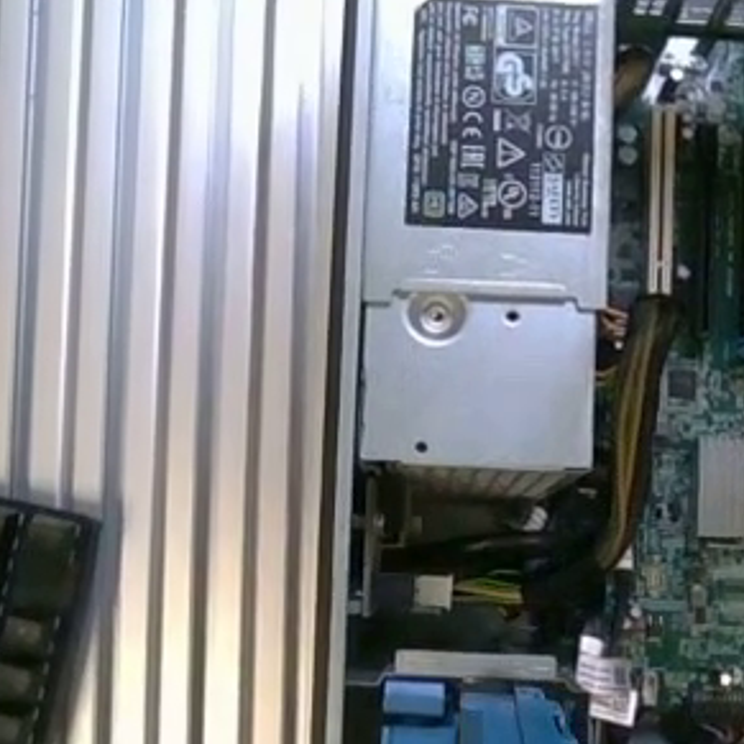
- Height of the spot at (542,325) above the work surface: 6.2 inches
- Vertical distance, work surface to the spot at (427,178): 6.3 inches
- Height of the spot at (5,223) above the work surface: 0.0 inches
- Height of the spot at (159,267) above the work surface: 0.0 inches
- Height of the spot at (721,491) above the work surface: 0.6 inches
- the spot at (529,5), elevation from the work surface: 6.1 inches
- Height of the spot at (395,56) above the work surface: 6.3 inches
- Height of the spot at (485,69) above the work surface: 6.2 inches
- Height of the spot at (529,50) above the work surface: 6.1 inches
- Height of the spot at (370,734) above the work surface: 5.7 inches
